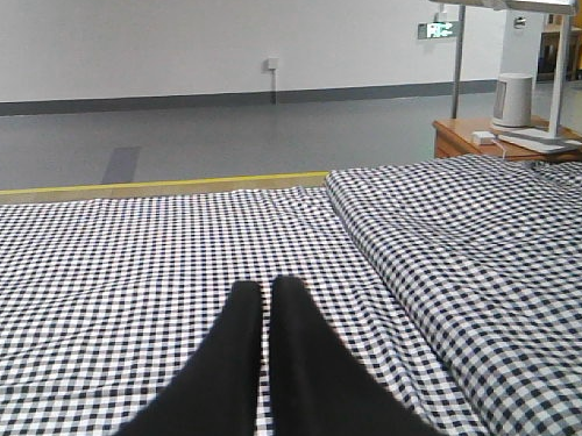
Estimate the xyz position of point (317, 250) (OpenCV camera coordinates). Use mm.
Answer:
(54, 67, 1198)

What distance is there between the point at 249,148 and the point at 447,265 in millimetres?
2701

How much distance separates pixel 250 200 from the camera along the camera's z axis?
145.6cm

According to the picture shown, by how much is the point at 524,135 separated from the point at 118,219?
51.52 inches

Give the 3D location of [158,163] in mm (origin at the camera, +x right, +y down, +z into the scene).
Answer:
(-769, -318, 3315)

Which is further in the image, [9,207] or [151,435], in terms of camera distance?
[9,207]

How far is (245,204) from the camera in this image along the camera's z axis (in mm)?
1440

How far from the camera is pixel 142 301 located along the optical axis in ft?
3.335

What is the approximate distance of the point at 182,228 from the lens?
1.302 meters

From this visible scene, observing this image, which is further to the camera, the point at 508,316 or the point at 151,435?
the point at 508,316

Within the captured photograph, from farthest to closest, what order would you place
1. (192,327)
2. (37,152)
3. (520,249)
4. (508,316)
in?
(37,152), (520,249), (192,327), (508,316)

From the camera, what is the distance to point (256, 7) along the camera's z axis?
4.362 m

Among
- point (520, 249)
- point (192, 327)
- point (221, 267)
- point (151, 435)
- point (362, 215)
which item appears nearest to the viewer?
point (151, 435)

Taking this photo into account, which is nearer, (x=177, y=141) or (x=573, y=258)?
(x=573, y=258)

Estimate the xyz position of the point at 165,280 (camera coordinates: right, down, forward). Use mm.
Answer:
(-234, 117, 1083)

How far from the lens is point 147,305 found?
1005 mm

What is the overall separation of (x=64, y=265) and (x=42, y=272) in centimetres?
4.3

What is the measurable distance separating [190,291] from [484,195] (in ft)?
2.138

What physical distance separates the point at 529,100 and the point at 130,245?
144.3 centimetres

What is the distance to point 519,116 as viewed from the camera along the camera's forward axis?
6.489 ft

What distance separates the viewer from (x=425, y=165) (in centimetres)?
145.1

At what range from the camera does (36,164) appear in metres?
3.365

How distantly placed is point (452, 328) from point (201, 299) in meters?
0.422
